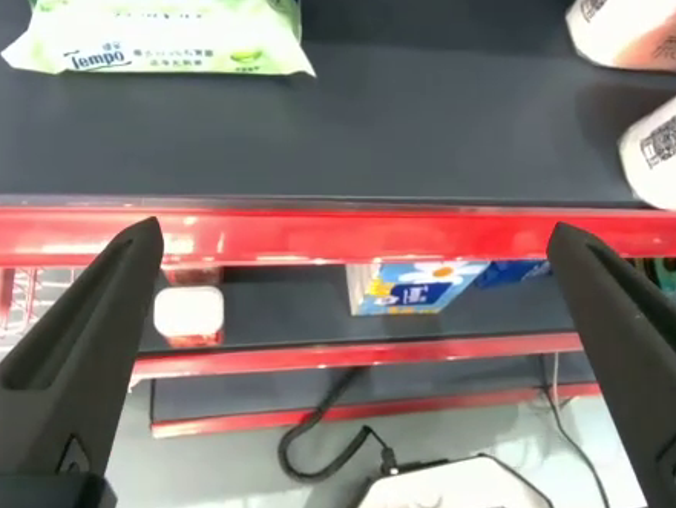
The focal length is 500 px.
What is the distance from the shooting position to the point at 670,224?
381 millimetres

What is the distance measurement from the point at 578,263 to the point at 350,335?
643mm

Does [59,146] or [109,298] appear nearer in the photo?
[109,298]

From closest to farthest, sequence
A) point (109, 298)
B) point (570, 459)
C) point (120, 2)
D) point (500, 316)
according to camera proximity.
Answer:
point (109, 298)
point (120, 2)
point (500, 316)
point (570, 459)

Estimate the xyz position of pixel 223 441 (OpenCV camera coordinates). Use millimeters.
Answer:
(-259, 423, 1119)

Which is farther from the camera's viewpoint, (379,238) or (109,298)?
(379,238)

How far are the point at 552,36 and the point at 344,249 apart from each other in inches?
10.81

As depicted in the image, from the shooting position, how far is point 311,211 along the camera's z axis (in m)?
0.34

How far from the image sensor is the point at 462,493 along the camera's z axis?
104.7cm

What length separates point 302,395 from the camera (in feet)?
3.58

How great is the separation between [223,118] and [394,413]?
0.94 meters

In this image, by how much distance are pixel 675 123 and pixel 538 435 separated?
108.7 cm

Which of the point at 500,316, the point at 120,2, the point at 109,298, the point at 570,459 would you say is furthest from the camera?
the point at 570,459

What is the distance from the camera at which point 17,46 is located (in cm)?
31.3

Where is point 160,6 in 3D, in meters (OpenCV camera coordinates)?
(-0.114, -0.158, 0.318)

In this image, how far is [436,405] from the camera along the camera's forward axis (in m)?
1.16

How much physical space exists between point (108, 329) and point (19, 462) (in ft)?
0.10

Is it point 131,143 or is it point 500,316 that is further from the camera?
point 500,316

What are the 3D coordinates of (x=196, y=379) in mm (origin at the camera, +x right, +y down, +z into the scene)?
(-304, 272, 1073)

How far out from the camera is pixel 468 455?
1.20 m

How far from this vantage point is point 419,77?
1.298 feet

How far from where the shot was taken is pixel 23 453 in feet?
0.21

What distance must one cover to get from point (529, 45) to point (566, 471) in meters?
1.14
